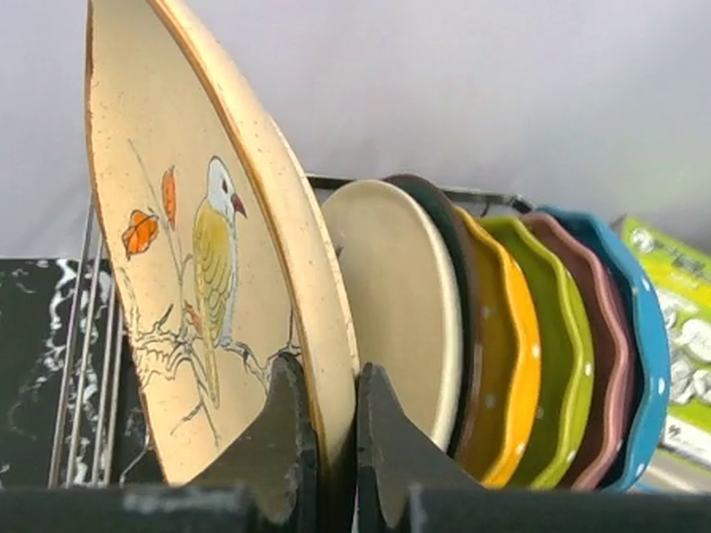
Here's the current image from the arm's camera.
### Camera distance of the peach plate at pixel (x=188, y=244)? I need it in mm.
209 millimeters

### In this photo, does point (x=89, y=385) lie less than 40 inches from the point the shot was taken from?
yes

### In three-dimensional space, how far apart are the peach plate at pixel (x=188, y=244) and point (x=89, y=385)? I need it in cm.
26.6 centimeters

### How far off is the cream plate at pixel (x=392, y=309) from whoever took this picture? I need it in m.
0.301 meters

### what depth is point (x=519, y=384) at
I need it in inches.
11.6 inches

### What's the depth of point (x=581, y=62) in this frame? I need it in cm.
37.5 centimeters

